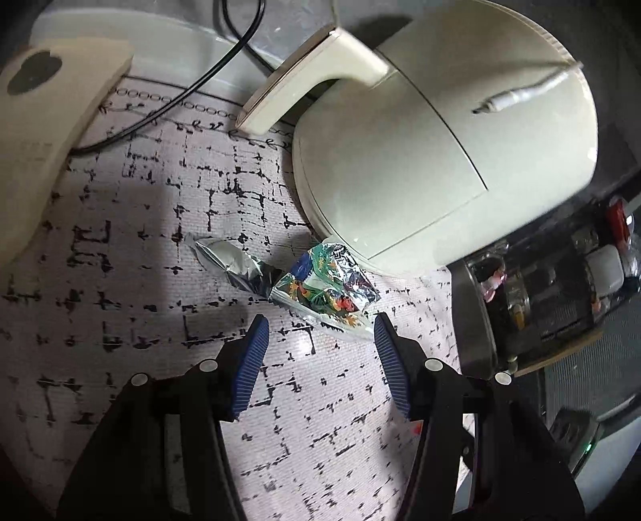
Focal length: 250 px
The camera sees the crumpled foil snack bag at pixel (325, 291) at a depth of 0.152 m.
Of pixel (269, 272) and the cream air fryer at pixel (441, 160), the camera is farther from pixel (269, 272).
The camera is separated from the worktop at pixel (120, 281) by 0.097 m.
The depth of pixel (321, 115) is 0.190 m.
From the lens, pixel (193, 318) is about 0.118 m away.
